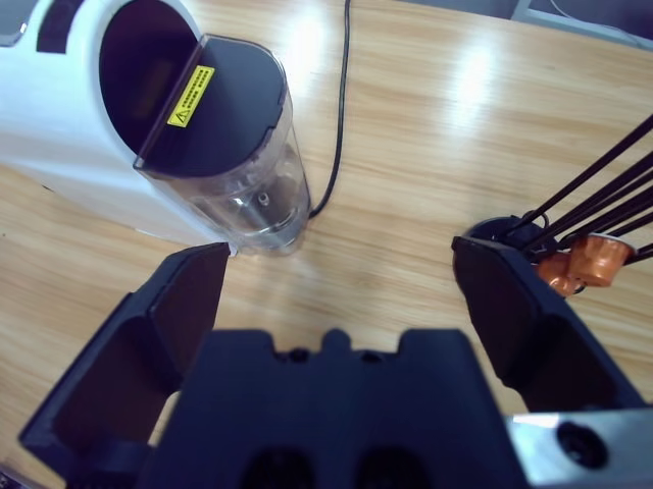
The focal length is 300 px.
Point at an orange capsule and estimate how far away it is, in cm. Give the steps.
Pixel: (599, 255)
Edges: (584, 280), (610, 237)
Span in pixels = sqrt((610 - 584)**2 + (280 - 237)**2) = 50 px
True span ~ 2.9 cm
Depth = focal length * true span / span in pixels = 300 * 2.9 / 50 = 17.4 cm
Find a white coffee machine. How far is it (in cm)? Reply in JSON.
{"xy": [112, 82], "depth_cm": 15.2}
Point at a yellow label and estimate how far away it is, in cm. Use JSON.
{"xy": [202, 73], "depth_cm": 18.9}
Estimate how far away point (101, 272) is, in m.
0.34
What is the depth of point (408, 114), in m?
0.38
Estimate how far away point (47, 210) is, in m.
0.36
